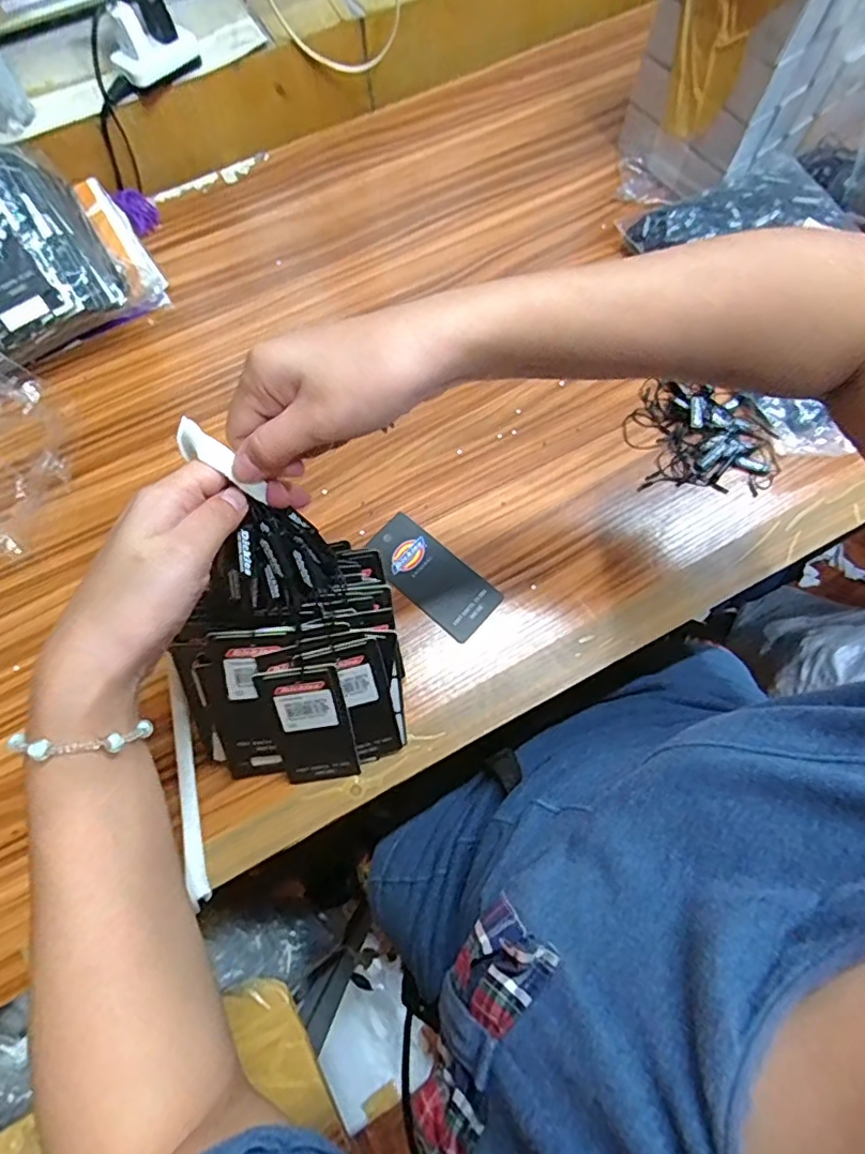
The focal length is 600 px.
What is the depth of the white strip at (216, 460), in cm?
29.4
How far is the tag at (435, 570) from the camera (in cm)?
46.1
